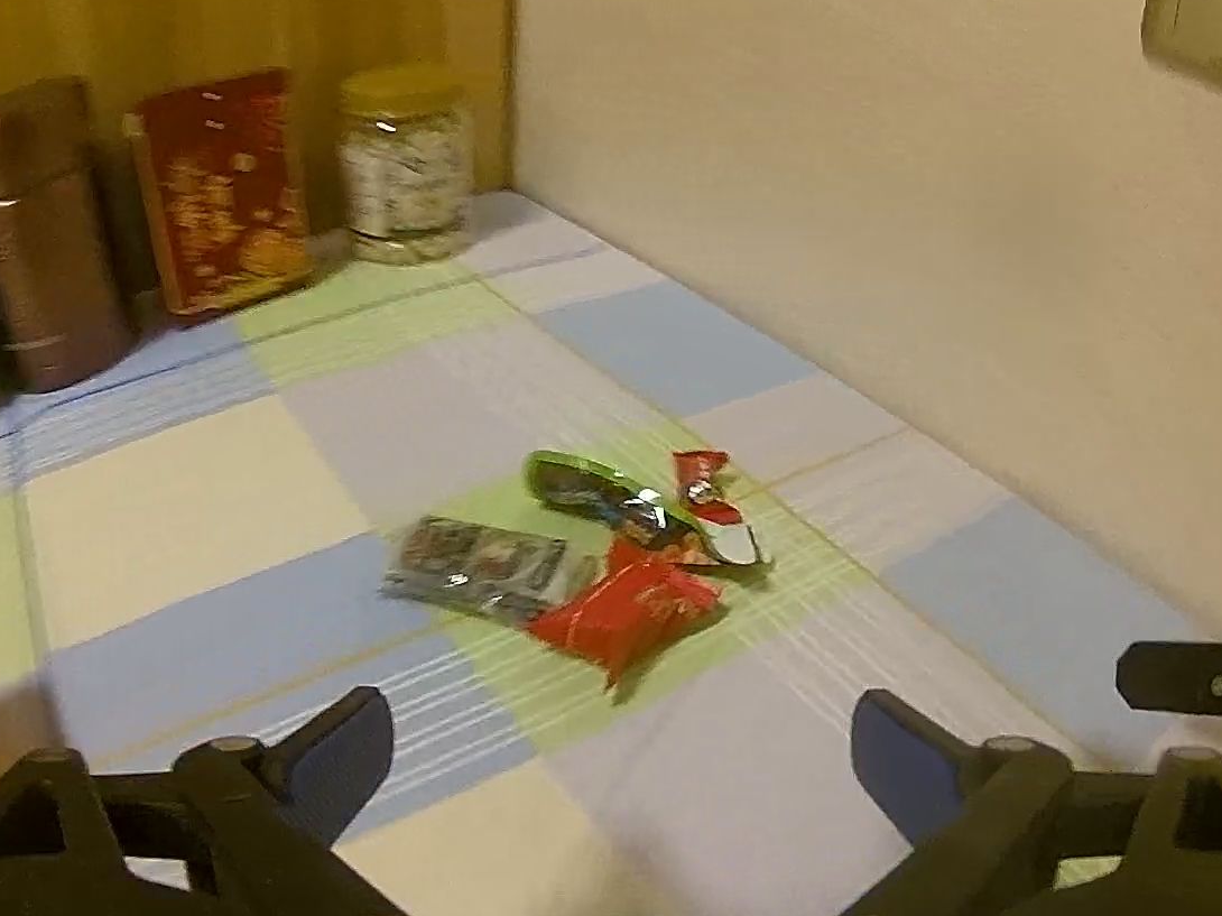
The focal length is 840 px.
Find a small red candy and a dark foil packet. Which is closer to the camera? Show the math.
Small red candy: at (702, 482), depth ~ 39.6 cm
Dark foil packet: at (478, 561), depth ~ 34.0 cm
Compare the depths: 34.0 < 39.6
Answer: dark foil packet
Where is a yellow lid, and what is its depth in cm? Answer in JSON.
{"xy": [404, 92], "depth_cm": 53.2}
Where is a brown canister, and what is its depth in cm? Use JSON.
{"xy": [40, 236], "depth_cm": 41.1}
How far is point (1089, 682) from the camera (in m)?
0.33
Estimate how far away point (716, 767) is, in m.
0.29
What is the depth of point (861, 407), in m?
0.48
